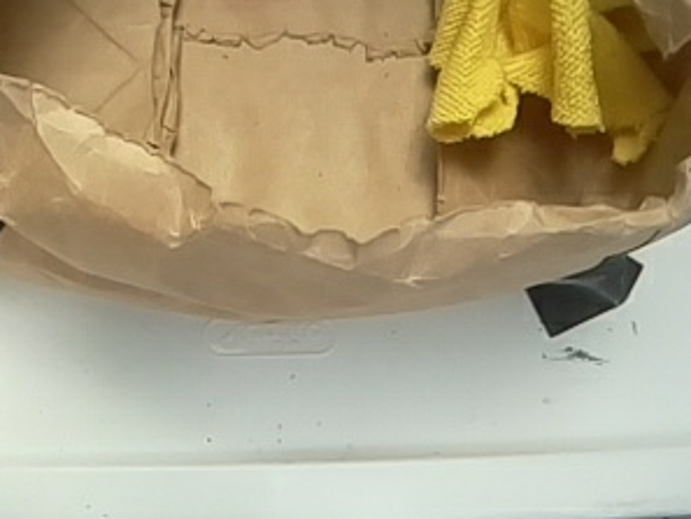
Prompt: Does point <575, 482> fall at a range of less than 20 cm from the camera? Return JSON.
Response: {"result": false}

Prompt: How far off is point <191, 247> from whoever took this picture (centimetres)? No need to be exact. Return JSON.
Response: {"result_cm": 17}

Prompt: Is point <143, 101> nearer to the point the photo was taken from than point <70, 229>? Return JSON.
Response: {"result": false}

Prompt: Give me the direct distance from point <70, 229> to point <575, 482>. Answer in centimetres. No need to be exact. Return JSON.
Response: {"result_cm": 22}

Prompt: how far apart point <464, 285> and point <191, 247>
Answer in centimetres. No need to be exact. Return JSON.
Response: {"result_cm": 6}

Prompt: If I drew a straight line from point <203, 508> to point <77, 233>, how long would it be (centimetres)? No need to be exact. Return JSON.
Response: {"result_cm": 14}

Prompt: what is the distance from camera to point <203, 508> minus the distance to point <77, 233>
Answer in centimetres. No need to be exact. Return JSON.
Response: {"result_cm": 10}

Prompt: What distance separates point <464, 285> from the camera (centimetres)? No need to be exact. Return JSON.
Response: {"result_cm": 18}

